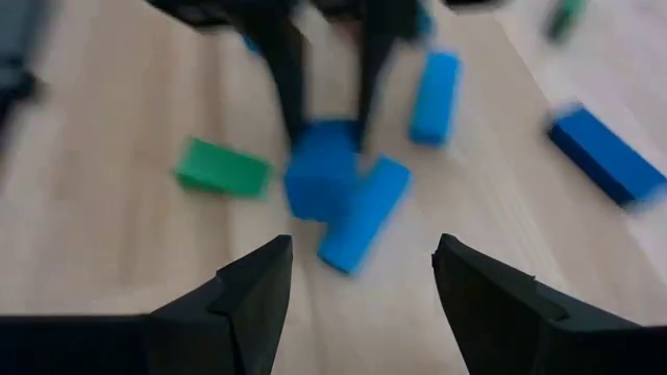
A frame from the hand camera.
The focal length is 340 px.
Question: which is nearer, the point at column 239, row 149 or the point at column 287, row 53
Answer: point at column 287, row 53

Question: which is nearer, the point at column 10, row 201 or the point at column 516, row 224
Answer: point at column 516, row 224

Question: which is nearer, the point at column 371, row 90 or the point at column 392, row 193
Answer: point at column 371, row 90

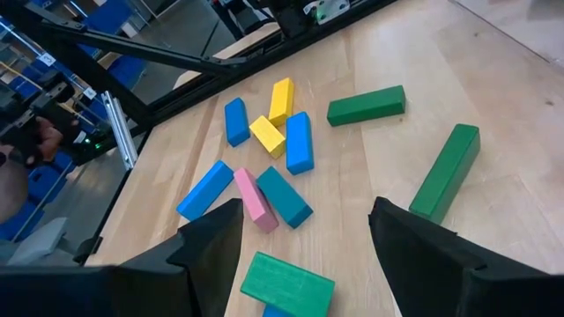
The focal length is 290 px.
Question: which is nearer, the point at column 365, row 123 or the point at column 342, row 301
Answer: point at column 342, row 301

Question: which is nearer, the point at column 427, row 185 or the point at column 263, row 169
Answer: point at column 427, row 185

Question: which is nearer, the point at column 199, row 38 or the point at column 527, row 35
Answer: point at column 527, row 35

